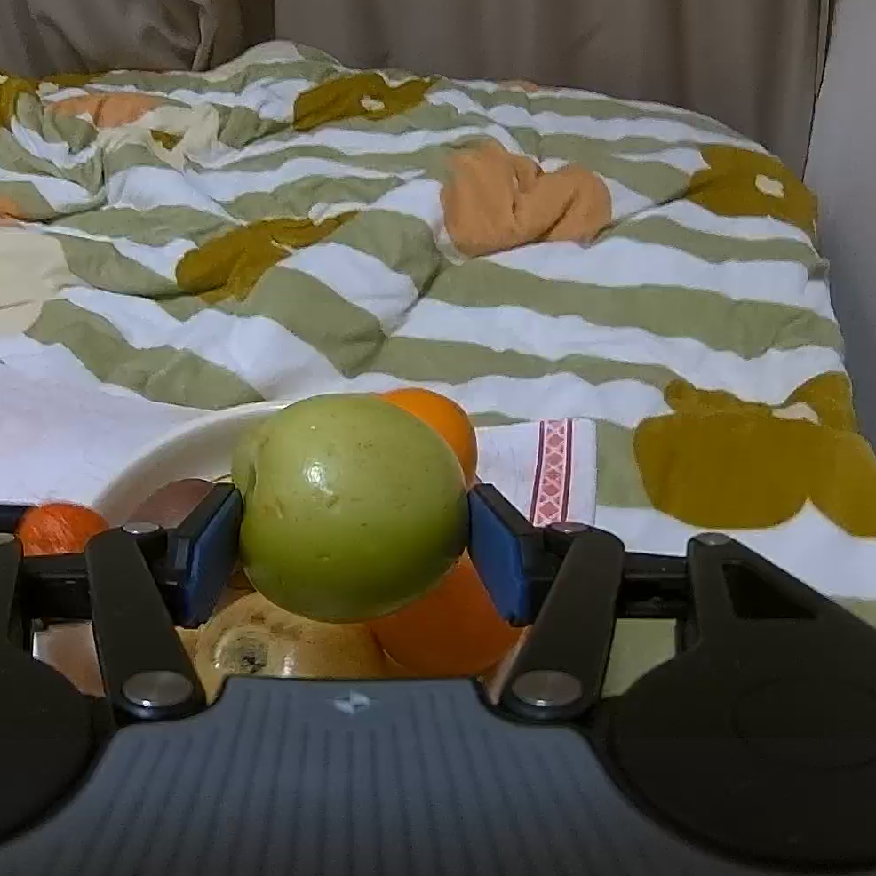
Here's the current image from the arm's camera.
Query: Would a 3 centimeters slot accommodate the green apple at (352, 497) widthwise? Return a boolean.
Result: False
